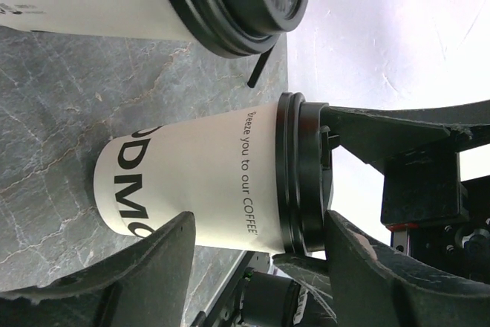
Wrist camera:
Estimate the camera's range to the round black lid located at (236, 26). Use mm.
approximately 82 mm
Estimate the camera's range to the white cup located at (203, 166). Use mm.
approximately 150 mm
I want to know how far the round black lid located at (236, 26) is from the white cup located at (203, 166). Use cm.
approximately 7.8 cm
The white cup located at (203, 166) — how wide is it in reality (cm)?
approximately 6.9 cm
